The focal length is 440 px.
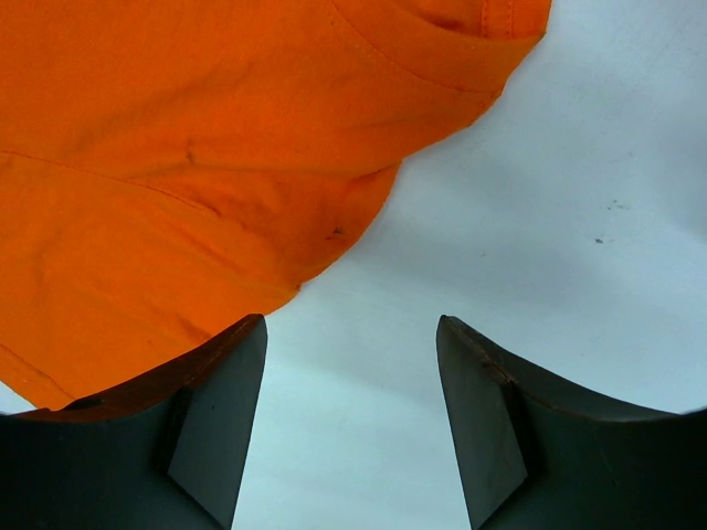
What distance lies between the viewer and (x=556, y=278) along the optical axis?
20.2cm

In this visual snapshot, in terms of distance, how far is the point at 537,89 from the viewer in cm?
16.5

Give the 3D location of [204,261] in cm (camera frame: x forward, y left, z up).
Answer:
(19.1, 6.4, 0.1)

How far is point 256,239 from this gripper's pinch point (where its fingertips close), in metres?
0.061

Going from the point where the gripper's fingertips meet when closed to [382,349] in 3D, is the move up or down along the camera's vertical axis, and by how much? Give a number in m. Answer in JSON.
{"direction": "down", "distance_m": 0.023}

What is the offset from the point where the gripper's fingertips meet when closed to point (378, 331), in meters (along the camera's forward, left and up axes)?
(0.066, -0.014, -0.013)

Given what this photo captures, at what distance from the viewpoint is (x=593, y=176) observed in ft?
0.590

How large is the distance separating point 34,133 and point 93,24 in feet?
0.161

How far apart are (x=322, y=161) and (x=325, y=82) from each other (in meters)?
0.029

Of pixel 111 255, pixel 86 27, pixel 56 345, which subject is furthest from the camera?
pixel 56 345

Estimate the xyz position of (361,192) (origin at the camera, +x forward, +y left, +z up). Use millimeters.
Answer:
(175, -5, 28)

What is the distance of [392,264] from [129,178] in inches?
4.57

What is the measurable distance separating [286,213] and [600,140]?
13.0cm

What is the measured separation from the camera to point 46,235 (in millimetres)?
187

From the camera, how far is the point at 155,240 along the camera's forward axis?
0.188m

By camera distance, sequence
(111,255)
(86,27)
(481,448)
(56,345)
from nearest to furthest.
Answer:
(481,448), (86,27), (111,255), (56,345)

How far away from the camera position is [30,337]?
21.1 centimetres

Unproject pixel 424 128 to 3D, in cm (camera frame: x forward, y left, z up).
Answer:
(15.9, -2.8, 4.9)

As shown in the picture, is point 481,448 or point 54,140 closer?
point 481,448

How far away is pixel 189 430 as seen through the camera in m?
0.083

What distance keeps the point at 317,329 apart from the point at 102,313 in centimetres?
10.3

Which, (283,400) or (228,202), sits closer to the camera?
(228,202)

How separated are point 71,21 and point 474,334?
17.1 cm

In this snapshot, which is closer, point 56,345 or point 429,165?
point 429,165

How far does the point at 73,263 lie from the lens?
19.4 centimetres

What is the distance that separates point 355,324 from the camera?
8.37 inches

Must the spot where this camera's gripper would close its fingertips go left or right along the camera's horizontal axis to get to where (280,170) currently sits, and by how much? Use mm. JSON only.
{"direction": "left", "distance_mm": 28}
